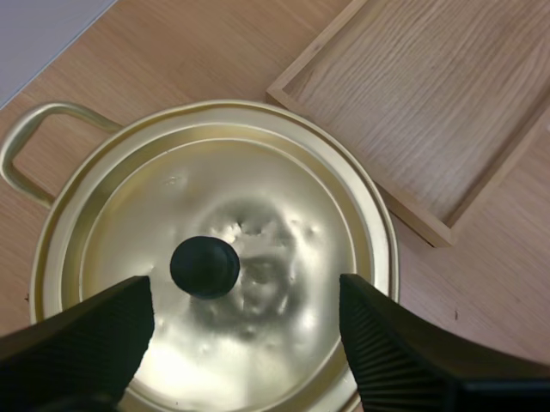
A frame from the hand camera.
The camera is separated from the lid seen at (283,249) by 15.9cm.
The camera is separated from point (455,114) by 24.0cm.
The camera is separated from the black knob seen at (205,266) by 13.1cm.
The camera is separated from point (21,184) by 15.9cm.
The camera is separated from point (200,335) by 15.3cm.
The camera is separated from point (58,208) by 15.8cm.
